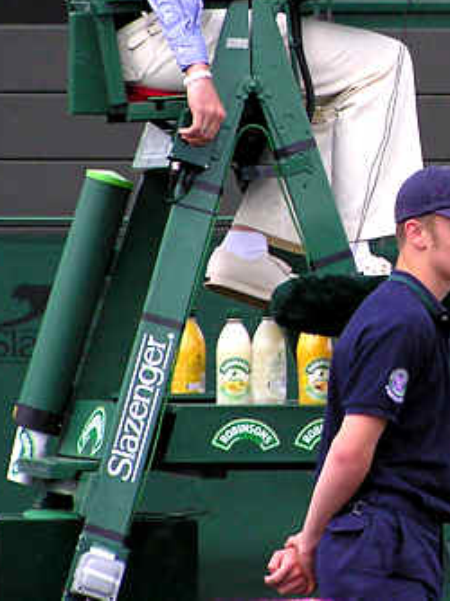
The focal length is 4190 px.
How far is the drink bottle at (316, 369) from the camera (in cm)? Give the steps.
Opposite edges: (315, 334), (307, 405)
Actual span ≈ 21.8 cm
Apparent span = √((315 − 307)² + (405 − 334)²) = 71 px
Distance from the camera = focal length × actual span ÷ apparent span = 4190 × 21.8 ÷ 71 = 1286.5 cm
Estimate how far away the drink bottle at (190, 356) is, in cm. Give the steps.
Opposite edges: (191, 316), (188, 396)
Actual span ≈ 26.3 cm
Apparent span = √((191 − 188)² + (396 − 316)²) = 80 px
Distance from the camera = focal length × actual span ÷ apparent span = 4190 × 26.3 ÷ 80 = 1377.5 cm
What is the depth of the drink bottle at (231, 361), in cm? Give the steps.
Opposite edges: (233, 318), (233, 405)
Actual span ≈ 27.0 cm
Apparent span = 405 − 318 = 87 px
Distance from the camera = focal length × actual span ÷ apparent span = 4190 × 27.0 ÷ 87 = 1300.3 cm
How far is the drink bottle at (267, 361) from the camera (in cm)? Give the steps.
Opposite edges: (269, 318), (269, 404)
Actual span ≈ 26.4 cm
Apparent span = 404 − 318 = 86 px
Distance from the camera = focal length × actual span ÷ apparent span = 4190 × 26.4 ÷ 86 = 1286.2 cm
